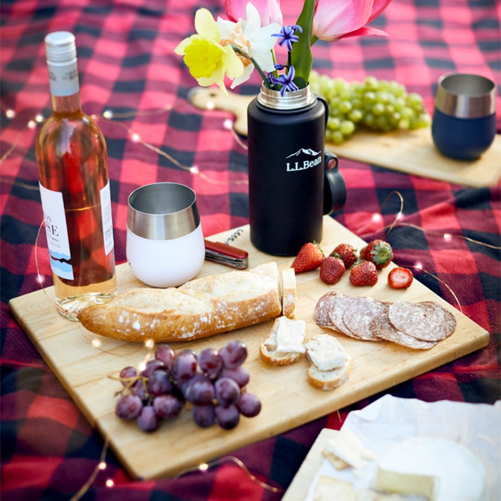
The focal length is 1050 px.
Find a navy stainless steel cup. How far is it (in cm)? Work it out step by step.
Position in the image: (464, 116)
Opposite edges: (460, 159), (467, 73)
Span in the image = √((467 - 460)² + (159 - 73)²) = 86 px
Actual span ≈ 11.9 cm
Depth = focal length × actual span / span in the image = 1050 × 11.9 / 86 = 145.3 cm
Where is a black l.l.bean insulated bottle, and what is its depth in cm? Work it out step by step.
Position in the image: (289, 171)
Opposite edges: (289, 92), (290, 255)
Span in the image = √((290 - 289)² + (255 - 92)²) = 163 px
Actual span ≈ 18.5 cm
Depth = focal length × actual span / span in the image = 1050 × 18.5 / 163 = 119.2 cm
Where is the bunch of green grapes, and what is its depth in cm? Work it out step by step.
Position in the image: (368, 106)
Opposite edges: (312, 89), (428, 114)
Span in the image = √((428 - 312)² + (114 - 89)²) = 119 px
Actual span ≈ 17.5 cm
Depth = focal length × actual span / span in the image = 1050 × 17.5 / 119 = 154.4 cm
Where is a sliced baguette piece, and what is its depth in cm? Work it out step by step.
Position in the image: (189, 307)
Opposite edges: (84, 325), (277, 292)
Span in the image = √((277 - 84)² + (325 - 292)²) = 196 px
Actual span ≈ 20.4 cm
Depth = focal length × actual span / span in the image = 1050 × 20.4 / 196 = 109.3 cm
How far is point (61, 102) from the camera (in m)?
1.009
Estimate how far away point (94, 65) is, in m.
1.707
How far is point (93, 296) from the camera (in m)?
1.128
